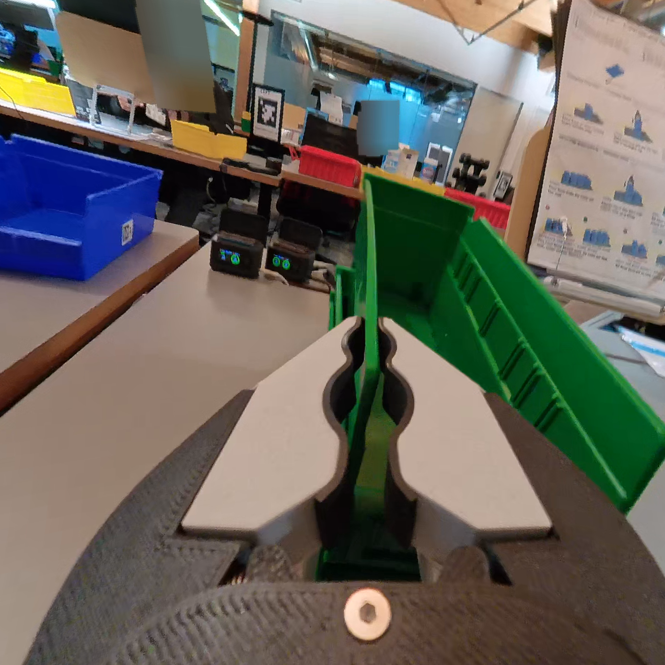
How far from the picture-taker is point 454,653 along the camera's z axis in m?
0.04

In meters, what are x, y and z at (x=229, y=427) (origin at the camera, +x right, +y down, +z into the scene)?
(-0.021, 0.021, 0.086)

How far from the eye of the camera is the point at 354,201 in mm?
2005

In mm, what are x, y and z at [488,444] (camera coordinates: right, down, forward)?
(33, 23, 76)

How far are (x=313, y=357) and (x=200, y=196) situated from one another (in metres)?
1.99

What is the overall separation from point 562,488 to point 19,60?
3.17m

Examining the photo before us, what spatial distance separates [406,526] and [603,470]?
0.11 metres

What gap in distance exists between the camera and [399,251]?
1.147ft

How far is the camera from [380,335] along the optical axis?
123 mm

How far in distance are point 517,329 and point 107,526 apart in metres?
0.21

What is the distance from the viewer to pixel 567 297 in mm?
549

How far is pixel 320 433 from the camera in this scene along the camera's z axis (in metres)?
0.08

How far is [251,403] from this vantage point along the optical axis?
92mm

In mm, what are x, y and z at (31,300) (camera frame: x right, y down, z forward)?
(-308, -32, 444)

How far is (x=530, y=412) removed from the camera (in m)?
0.19

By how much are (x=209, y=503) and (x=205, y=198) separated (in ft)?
6.57

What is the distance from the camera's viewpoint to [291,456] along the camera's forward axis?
3.03 inches
